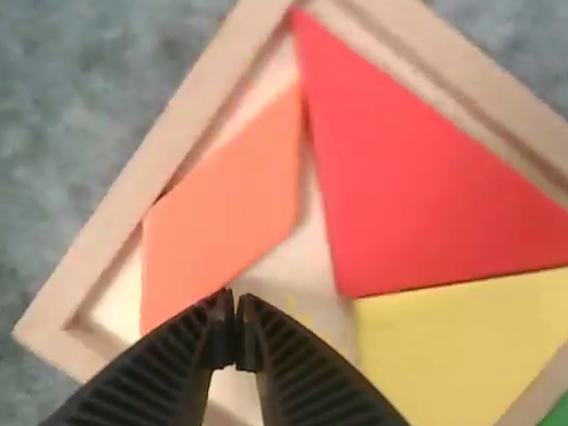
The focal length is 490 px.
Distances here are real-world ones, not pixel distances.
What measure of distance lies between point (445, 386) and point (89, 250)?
96 mm

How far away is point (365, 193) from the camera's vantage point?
4.77 inches

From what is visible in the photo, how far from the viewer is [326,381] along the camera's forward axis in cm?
9.4

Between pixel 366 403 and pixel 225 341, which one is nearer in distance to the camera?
pixel 366 403

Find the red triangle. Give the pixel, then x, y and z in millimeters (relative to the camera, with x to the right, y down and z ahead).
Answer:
(413, 194), at (31, -4, 121)

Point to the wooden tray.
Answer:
[165,171]

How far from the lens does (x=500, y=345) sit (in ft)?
0.417

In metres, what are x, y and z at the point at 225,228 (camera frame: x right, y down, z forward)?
(-0.015, 0.004, 0.124)

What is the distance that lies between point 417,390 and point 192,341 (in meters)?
0.061

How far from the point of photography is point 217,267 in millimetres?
125

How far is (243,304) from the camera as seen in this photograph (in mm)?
120

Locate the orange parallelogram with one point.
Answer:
(222, 221)

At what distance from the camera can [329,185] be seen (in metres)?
0.121

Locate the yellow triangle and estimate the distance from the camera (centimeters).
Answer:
[457,347], 12.7 centimeters

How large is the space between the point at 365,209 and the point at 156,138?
5.3 cm

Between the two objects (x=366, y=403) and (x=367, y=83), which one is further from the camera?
(x=367, y=83)

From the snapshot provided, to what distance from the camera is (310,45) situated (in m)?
0.117

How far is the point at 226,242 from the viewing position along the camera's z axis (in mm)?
124

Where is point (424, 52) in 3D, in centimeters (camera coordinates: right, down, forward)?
(3.2, -3.7, 11.8)

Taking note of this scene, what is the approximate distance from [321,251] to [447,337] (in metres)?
0.038
